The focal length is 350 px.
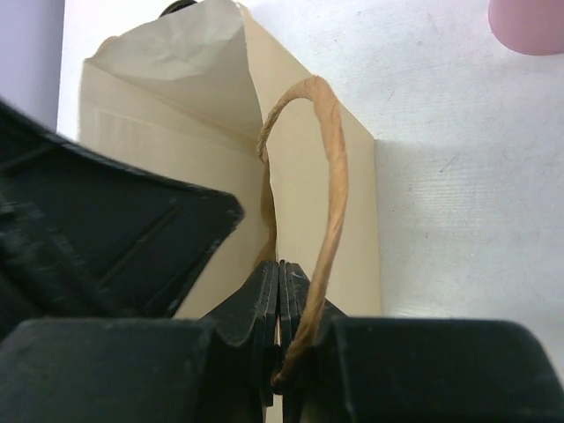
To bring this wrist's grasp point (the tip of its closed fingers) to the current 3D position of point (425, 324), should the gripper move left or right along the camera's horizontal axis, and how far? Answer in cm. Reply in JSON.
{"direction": "right", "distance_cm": 1.7}

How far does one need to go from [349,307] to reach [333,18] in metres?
0.345

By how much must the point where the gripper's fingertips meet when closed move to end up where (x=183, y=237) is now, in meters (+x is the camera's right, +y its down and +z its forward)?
(-0.034, -0.008, -0.015)

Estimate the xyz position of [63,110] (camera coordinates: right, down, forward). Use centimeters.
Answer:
(-43.3, -20.0, 68.8)

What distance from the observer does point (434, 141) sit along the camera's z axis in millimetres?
358

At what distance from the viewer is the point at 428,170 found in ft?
1.179

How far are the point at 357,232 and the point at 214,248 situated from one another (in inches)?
7.90

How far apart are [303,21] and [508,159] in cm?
29.2

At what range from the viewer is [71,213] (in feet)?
0.340

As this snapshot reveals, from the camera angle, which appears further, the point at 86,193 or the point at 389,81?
the point at 389,81

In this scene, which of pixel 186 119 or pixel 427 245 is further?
pixel 427 245

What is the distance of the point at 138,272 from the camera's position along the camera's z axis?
0.389 ft

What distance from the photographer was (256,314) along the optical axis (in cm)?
8.4

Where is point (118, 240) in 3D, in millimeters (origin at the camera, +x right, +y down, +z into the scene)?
(-54, 10, 115)

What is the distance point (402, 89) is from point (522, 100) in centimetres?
11.3

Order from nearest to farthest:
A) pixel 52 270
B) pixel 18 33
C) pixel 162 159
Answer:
pixel 52 270 < pixel 162 159 < pixel 18 33

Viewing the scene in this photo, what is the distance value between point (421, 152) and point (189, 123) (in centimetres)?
23.6

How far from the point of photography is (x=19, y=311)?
86 millimetres

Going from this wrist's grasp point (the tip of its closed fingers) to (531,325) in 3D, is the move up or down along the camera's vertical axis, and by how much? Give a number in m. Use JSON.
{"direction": "down", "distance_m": 0.085}

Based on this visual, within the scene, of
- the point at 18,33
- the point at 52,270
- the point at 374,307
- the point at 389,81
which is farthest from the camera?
the point at 18,33

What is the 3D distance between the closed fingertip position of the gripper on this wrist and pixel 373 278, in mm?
230

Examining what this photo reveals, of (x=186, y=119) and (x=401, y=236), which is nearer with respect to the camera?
(x=186, y=119)

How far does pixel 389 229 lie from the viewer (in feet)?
1.229

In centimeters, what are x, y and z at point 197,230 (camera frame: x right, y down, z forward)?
(-3.3, 0.8, 13.9)

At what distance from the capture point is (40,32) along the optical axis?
703 mm

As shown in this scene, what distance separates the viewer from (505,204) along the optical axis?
32.4cm

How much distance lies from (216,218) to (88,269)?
0.056 m
